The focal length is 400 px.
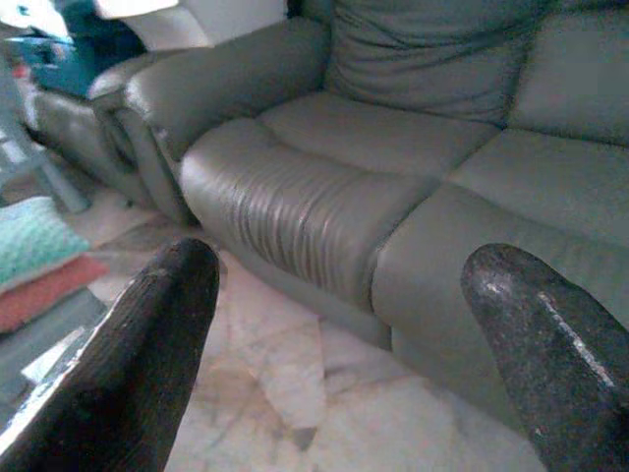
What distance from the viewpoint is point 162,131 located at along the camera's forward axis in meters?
0.906

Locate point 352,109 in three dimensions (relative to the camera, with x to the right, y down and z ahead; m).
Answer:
(0.086, -0.311, 0.987)

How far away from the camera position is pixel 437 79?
919 mm

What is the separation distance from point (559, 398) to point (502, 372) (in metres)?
0.022

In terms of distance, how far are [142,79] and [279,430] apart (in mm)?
854

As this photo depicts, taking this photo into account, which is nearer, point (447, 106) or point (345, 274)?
point (345, 274)

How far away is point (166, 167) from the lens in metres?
1.122

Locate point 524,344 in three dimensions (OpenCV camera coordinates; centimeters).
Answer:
(4.0, 2.1, 7.7)

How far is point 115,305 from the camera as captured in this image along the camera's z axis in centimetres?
6.9

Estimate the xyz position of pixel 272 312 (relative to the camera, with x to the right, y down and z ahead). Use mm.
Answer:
(-119, 203, 1073)

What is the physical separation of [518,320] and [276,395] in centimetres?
90.5

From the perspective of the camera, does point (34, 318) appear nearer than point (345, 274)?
No

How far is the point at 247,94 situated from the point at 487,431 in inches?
35.98

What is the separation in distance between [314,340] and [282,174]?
0.434m

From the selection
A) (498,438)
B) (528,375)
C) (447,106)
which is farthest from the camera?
(447,106)

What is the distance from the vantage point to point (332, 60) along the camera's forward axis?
3.578ft

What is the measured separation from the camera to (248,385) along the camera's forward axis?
0.932m

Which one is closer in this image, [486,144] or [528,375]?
[528,375]

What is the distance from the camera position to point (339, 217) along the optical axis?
67.8 centimetres

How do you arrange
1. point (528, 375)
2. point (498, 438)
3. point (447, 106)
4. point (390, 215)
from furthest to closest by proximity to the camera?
point (447, 106)
point (498, 438)
point (390, 215)
point (528, 375)

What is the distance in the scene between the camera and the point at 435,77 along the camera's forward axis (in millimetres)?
920

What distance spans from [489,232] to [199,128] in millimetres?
671

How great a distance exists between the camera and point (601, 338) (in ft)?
0.206
